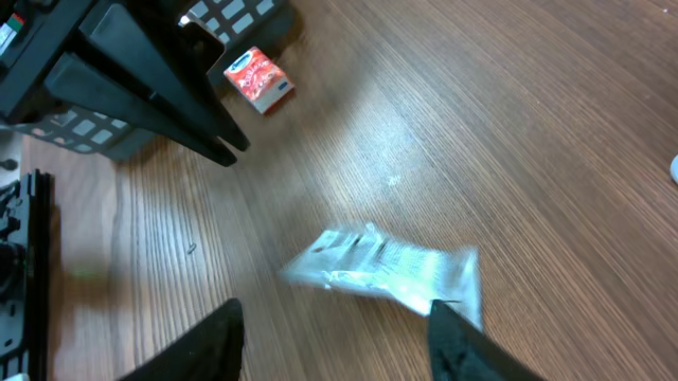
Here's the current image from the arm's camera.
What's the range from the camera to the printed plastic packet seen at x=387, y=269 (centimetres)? Estimated at 29cm.
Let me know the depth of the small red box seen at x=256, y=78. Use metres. It's about 0.39m away.
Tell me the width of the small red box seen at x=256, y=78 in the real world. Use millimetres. 51mm, roughly.
